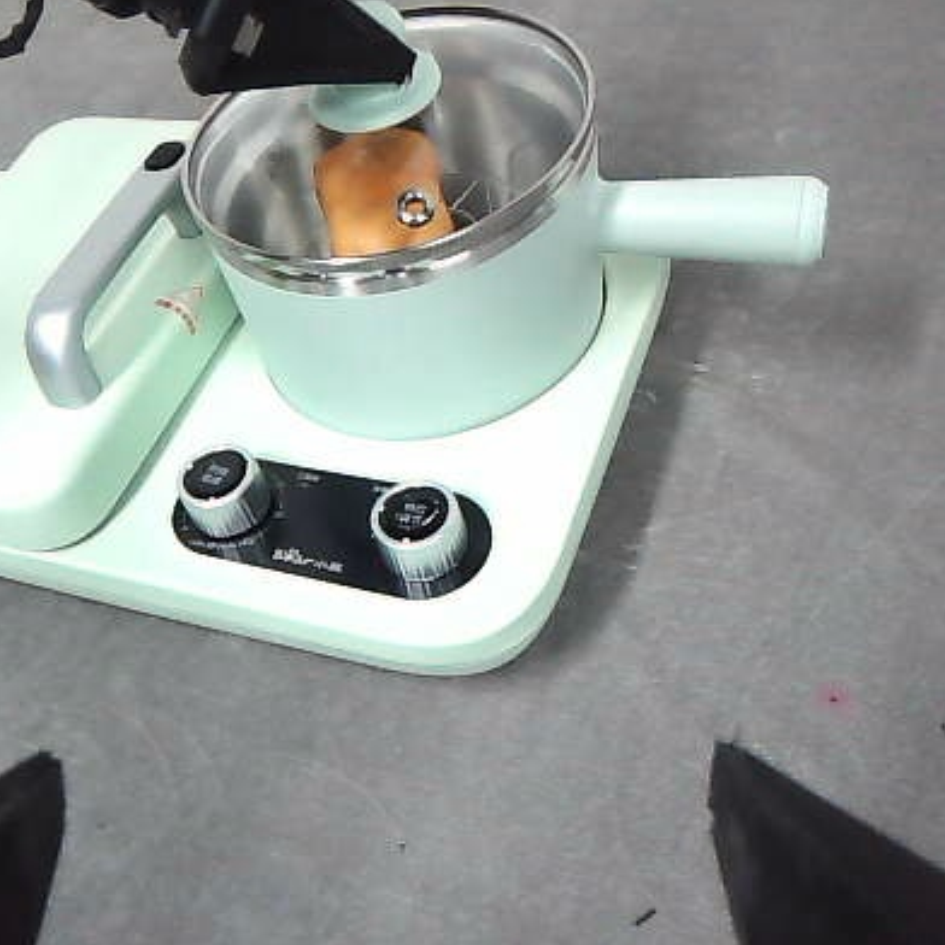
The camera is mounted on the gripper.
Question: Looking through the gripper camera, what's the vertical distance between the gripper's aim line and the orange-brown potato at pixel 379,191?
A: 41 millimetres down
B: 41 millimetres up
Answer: B

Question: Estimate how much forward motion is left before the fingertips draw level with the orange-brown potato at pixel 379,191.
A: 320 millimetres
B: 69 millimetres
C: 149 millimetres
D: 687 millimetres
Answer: A

